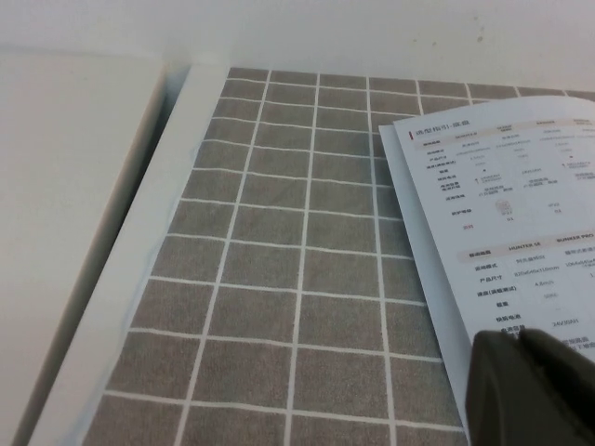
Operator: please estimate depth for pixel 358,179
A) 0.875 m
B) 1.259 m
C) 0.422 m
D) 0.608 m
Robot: C) 0.422 m
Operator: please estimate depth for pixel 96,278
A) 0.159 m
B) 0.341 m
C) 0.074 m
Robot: B) 0.341 m
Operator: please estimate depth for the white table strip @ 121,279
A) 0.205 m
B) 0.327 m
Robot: B) 0.327 m
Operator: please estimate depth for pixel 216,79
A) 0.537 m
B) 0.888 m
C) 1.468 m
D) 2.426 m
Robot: A) 0.537 m
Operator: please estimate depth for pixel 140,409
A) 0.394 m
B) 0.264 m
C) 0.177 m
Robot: B) 0.264 m
